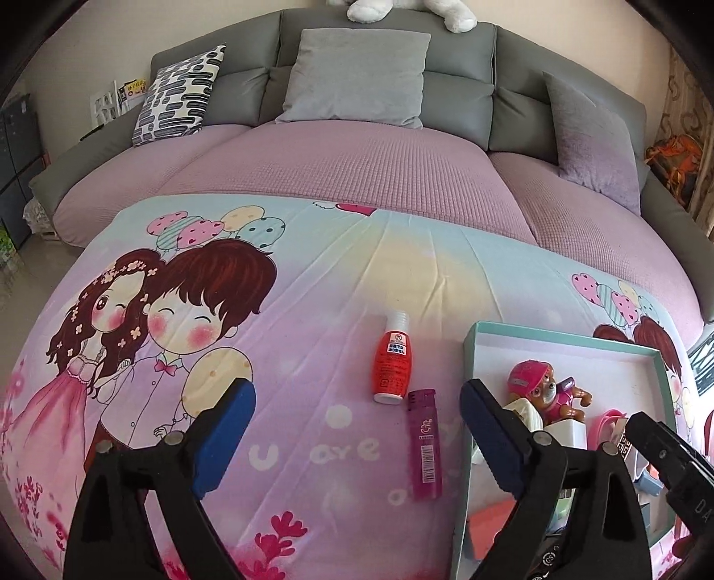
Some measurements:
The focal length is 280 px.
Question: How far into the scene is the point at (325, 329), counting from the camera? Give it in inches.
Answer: I'd say 8.8 inches.

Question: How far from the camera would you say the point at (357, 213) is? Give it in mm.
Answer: 332 millimetres from the camera.

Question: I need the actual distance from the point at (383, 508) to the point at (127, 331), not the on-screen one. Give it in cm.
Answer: ~28.0 centimetres

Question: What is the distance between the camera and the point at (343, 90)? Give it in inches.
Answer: Estimated at 22.3 inches.

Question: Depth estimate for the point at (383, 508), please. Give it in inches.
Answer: 5.6 inches.

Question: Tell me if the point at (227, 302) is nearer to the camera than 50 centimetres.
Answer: yes

